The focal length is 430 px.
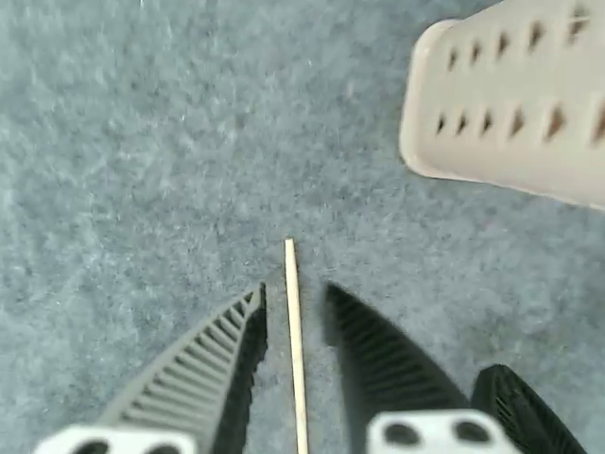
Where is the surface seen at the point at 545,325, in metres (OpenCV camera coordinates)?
(0.147, 0.059, 0.258)

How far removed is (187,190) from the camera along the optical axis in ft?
0.651

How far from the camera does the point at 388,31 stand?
0.203 m

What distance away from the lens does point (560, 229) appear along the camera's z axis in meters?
0.245

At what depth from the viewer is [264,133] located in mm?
200

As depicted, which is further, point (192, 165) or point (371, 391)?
point (192, 165)

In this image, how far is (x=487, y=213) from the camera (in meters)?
0.233

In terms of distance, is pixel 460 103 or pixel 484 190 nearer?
pixel 460 103

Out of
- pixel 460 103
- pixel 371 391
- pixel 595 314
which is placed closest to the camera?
pixel 371 391

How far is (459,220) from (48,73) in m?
0.207

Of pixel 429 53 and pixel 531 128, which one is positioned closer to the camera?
pixel 531 128

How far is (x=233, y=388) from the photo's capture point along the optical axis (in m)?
0.089

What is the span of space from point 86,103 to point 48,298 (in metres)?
0.089

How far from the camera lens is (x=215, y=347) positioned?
10.0cm

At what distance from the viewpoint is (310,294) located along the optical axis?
222 millimetres

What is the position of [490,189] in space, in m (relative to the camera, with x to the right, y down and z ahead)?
(0.102, -0.020, 0.231)

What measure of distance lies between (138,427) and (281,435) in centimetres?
17.9

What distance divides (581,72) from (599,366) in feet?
0.776

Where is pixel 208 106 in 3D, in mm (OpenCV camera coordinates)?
(-42, -54, 193)

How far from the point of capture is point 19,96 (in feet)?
0.581

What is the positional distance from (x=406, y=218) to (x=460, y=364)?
0.097 metres

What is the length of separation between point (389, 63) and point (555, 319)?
0.181m

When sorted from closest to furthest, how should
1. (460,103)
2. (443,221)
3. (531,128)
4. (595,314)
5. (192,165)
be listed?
(531,128) → (460,103) → (192,165) → (443,221) → (595,314)
